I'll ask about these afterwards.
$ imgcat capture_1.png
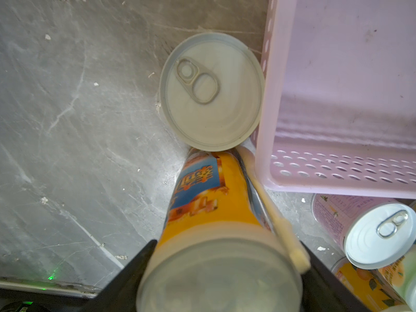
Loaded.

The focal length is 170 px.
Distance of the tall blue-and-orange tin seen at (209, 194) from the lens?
9.1 centimeters
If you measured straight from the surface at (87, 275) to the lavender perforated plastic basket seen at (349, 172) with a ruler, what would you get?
33.8 centimeters
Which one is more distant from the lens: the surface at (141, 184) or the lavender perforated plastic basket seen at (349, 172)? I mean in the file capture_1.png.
The surface at (141, 184)
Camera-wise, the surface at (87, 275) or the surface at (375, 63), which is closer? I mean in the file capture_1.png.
The surface at (375, 63)
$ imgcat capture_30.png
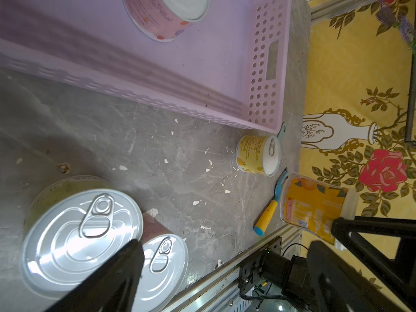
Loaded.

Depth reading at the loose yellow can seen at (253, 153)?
32.2 centimeters
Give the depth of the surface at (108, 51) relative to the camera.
19.2 centimeters
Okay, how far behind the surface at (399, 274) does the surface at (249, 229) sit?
28.3 centimeters
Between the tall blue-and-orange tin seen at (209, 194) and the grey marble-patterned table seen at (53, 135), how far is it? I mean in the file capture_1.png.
19.7 centimeters
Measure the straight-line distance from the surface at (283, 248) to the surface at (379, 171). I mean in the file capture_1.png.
14.9 centimeters
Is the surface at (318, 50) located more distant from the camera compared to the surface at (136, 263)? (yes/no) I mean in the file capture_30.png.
Yes
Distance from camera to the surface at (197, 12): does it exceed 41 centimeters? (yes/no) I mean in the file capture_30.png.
No
